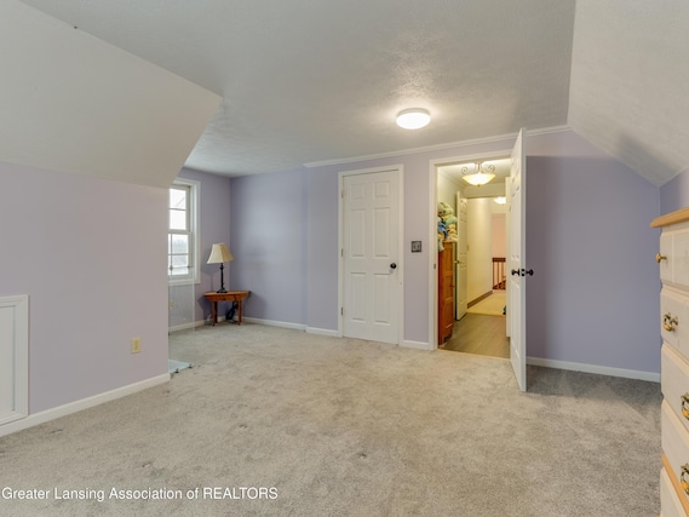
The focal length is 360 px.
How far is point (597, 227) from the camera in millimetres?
3101

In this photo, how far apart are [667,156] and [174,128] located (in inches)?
134

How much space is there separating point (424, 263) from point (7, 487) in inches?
138

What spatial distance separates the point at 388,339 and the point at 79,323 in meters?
2.94

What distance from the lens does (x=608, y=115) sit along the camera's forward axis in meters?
2.40

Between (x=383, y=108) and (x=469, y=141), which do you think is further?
(x=469, y=141)

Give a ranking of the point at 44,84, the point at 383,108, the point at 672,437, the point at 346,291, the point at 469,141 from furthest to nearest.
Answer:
the point at 346,291 > the point at 469,141 > the point at 383,108 > the point at 44,84 > the point at 672,437

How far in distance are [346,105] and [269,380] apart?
7.70 feet

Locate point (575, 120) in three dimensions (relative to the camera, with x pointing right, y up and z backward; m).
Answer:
(1.93, 1.15, -2.92)

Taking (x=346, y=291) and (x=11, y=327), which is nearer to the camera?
(x=11, y=327)

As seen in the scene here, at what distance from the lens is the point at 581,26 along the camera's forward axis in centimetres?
173

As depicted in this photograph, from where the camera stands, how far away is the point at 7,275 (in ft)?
7.27

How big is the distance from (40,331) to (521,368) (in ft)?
11.1

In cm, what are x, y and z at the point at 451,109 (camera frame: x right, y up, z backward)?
(86, 120, -285)

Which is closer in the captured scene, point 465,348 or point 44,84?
point 44,84

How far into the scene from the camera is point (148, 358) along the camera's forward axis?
116 inches

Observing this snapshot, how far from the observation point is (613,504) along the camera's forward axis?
150 cm

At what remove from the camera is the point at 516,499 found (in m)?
1.55

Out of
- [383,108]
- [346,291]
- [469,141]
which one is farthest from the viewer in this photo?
[346,291]

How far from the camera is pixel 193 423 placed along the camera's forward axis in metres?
2.29

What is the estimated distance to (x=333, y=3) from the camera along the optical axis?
1.66m

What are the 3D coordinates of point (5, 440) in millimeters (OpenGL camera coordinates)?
(-1982, -1064, -2120)

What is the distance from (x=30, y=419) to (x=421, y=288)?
3.38 metres
